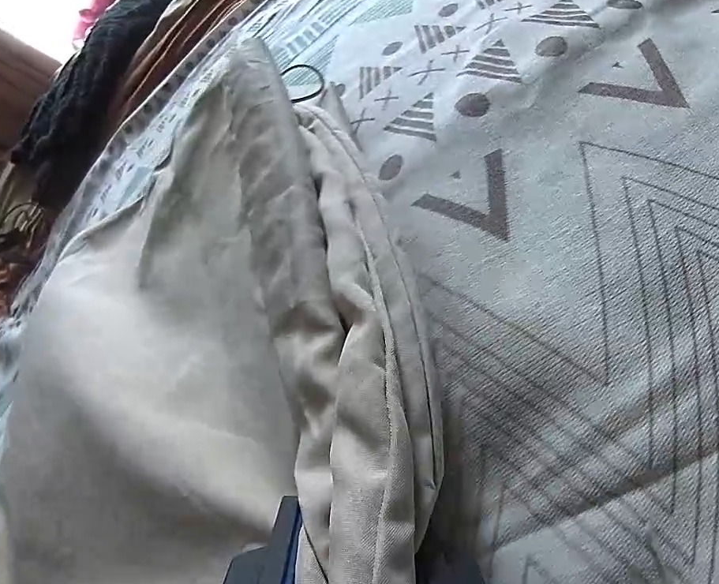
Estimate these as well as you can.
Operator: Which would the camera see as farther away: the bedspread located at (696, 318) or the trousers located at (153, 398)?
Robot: the trousers
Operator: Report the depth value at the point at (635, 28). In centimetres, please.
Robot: roughly 15.9cm
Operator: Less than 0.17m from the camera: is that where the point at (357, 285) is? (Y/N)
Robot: Y
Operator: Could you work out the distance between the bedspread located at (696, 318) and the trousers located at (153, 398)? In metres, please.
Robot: roughly 0.181m
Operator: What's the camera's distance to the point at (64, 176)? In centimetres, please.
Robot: roughly 78.7cm
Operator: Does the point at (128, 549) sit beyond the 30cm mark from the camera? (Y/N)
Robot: N
